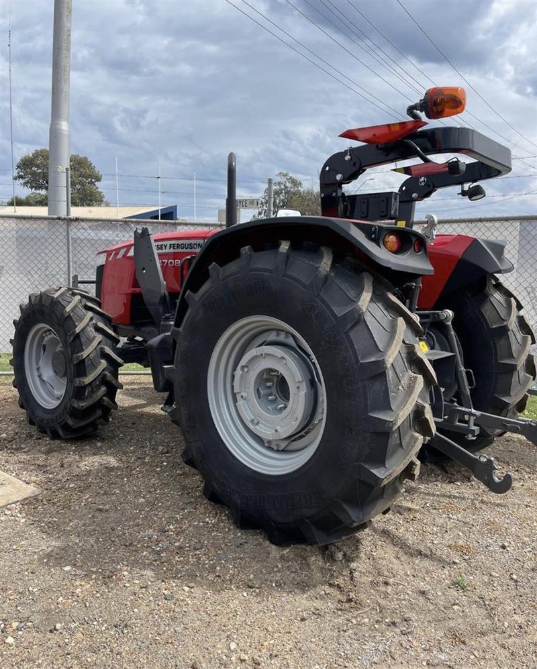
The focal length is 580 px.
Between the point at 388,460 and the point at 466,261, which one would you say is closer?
the point at 388,460

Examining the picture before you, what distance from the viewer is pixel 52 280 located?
8266 millimetres

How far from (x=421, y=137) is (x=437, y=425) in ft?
5.13

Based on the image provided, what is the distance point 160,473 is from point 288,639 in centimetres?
179

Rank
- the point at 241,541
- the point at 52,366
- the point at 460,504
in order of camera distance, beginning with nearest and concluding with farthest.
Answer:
the point at 241,541
the point at 460,504
the point at 52,366

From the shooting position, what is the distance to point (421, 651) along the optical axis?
6.98 feet

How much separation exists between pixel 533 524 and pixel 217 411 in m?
1.83

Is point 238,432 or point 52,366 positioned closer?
point 238,432

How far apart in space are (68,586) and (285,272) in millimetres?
1651

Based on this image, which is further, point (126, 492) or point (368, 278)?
point (126, 492)

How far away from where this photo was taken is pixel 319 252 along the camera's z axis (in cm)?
268

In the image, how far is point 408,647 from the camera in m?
2.15

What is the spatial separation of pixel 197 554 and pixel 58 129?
1068cm

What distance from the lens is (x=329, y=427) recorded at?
249 cm

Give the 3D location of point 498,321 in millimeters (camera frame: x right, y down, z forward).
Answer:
(1495, -83, 3793)

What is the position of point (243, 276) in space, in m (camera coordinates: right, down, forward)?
(-0.12, -0.28, 2.79)

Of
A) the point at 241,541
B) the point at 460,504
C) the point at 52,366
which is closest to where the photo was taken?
the point at 241,541

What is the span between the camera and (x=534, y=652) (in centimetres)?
212

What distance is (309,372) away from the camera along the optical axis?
9.23 feet

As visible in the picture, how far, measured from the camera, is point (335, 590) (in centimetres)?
250

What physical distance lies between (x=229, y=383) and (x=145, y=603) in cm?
114

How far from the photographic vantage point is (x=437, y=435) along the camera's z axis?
292 cm

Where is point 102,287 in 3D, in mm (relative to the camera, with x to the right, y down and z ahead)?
(-1591, -450, 5586)
